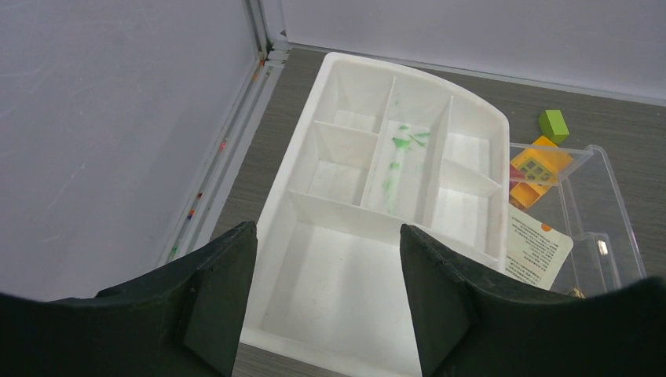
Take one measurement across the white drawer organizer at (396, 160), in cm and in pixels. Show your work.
Physical size ≈ 17.5 cm
Edge pixels: (272, 188), (503, 259)
Size in pixels = √((503 - 272)² + (259 - 188)²) = 242 px
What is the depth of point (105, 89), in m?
0.364
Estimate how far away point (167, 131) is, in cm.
48.1
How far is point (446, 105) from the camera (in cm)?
29.1
